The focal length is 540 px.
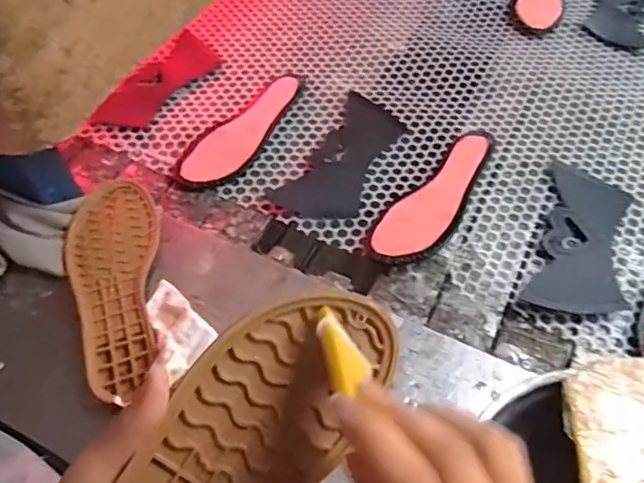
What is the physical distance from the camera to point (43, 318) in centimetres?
48.9

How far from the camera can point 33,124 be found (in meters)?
0.462

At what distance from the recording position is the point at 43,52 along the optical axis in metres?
0.437

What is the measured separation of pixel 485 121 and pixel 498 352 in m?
0.317

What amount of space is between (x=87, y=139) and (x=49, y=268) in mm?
213

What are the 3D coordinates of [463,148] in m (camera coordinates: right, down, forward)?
(0.167, -0.111, 0.635)

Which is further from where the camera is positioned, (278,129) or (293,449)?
(278,129)

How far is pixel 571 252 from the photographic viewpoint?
559 mm

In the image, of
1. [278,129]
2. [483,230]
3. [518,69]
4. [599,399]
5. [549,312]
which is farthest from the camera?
[518,69]

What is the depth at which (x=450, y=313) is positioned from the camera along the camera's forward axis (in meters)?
0.527

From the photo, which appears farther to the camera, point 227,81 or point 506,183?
point 227,81

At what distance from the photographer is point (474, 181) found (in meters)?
0.602

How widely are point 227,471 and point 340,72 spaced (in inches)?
23.60

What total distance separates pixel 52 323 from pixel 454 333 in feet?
1.218

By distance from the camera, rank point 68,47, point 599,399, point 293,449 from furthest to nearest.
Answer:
point 68,47 > point 599,399 > point 293,449

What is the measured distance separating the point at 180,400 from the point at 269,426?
46 mm

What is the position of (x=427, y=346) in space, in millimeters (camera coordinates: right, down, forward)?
(93, 93, 472)

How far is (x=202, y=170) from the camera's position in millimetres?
628

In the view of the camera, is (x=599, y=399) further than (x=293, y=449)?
Yes

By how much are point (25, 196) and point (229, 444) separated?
396mm

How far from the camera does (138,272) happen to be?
0.506 m

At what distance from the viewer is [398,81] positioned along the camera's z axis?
28.97 inches

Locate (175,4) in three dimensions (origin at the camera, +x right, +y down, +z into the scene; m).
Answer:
(-0.150, -0.242, 0.549)
